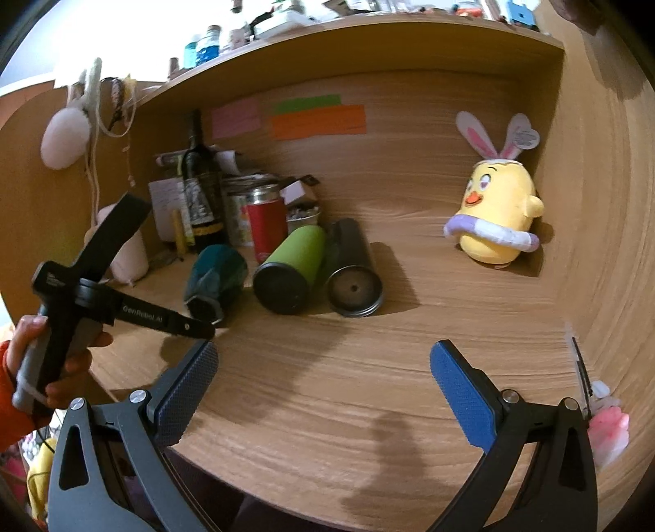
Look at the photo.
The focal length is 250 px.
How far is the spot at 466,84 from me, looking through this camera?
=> Roughly 32.5 cm from the viewpoint.
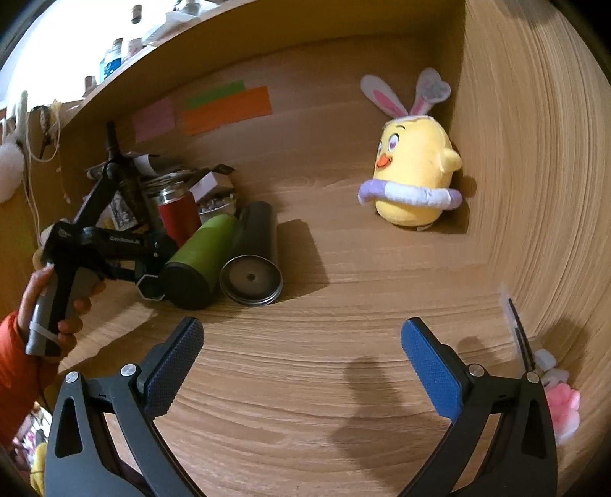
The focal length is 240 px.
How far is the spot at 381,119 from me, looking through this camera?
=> Roughly 37.9 cm from the viewpoint.
